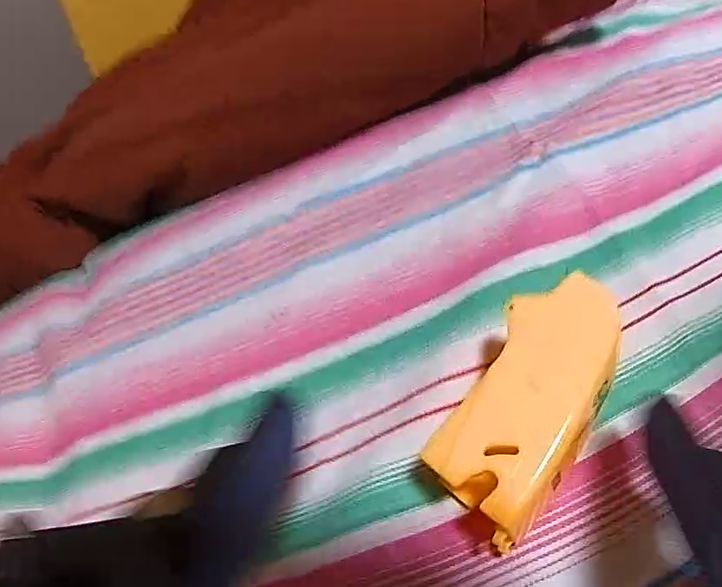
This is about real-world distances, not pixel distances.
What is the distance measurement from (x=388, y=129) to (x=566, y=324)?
0.152m

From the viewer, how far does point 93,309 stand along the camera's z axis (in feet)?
0.785

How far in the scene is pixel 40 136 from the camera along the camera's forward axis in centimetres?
30.9

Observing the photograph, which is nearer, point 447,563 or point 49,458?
point 447,563

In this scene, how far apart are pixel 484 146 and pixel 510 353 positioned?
11.8 cm

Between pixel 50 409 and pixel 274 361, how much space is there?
120mm

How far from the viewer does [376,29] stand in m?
0.220

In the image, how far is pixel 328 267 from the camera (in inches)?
7.77

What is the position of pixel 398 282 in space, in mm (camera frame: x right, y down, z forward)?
(13, -4, 181)

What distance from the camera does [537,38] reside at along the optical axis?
22.5cm

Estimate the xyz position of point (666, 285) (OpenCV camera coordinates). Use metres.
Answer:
(0.094, -0.001, 0.145)

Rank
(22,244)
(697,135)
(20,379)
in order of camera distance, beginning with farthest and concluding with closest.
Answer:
1. (22,244)
2. (20,379)
3. (697,135)

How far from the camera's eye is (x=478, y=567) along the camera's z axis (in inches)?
4.52

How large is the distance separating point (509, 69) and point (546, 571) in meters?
0.228

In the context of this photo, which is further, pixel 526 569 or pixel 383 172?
pixel 383 172

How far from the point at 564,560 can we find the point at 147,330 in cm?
17.6

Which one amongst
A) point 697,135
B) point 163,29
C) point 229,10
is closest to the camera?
point 697,135

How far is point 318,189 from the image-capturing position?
0.231 metres

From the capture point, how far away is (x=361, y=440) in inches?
5.84

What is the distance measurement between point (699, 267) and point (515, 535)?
4.08 inches

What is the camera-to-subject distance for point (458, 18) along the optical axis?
0.212 meters

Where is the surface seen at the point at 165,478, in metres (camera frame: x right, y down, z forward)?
(-0.067, 0.061, 0.162)

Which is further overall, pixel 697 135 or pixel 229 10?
pixel 229 10
